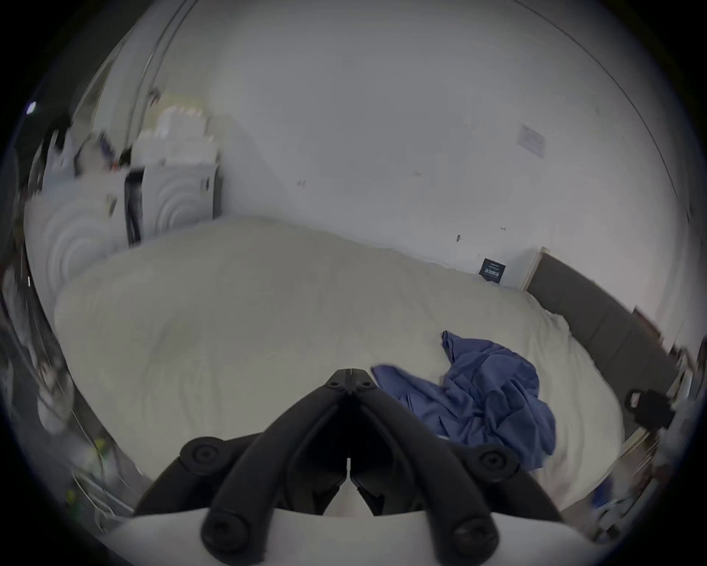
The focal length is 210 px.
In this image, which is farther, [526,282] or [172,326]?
[526,282]

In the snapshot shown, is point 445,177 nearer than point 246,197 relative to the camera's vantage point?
Yes

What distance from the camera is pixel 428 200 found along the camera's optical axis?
3.497 feet

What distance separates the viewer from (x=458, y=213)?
106.5 centimetres

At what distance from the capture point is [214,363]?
284 mm

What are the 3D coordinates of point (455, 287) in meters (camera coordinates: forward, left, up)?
(0.826, -0.432, -0.018)

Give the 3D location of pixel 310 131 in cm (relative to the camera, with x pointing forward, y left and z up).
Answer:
(98.8, 24.9, 88.4)

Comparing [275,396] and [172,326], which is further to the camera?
[172,326]

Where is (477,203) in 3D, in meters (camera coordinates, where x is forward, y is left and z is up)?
(1.019, -0.717, 0.463)

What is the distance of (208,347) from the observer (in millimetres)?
306

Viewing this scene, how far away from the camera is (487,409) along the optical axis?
0.942 feet

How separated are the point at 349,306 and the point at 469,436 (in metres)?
0.398

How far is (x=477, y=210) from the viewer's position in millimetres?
1034

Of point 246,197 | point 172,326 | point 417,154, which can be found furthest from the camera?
point 246,197

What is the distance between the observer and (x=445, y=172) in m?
0.984

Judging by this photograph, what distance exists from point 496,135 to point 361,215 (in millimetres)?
971

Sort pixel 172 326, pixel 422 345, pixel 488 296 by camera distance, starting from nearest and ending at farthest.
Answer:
pixel 172 326
pixel 422 345
pixel 488 296

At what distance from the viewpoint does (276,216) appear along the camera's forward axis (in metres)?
1.231

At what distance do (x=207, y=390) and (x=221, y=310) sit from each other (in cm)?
20.2

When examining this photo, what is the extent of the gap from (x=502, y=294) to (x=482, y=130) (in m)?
0.932

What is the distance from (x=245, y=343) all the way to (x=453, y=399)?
397 millimetres

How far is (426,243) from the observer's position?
1167 mm

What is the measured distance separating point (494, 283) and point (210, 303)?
1362 mm
